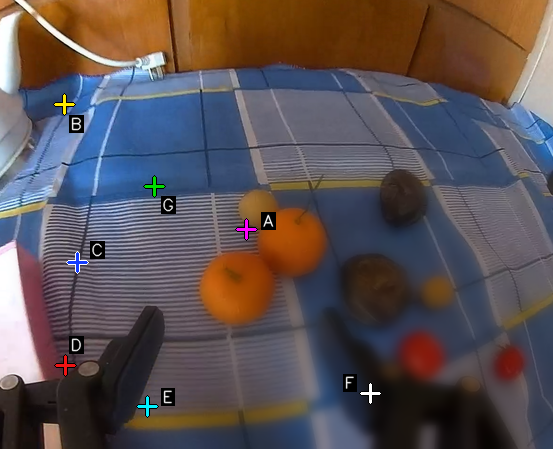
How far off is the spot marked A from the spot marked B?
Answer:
29.6 centimetres
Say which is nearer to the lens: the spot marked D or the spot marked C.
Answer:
the spot marked D
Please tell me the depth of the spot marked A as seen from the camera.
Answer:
19.7 centimetres
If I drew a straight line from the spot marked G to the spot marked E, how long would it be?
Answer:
15.4 centimetres
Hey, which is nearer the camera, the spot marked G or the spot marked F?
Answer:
the spot marked F
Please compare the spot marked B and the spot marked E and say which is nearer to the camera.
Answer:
the spot marked E
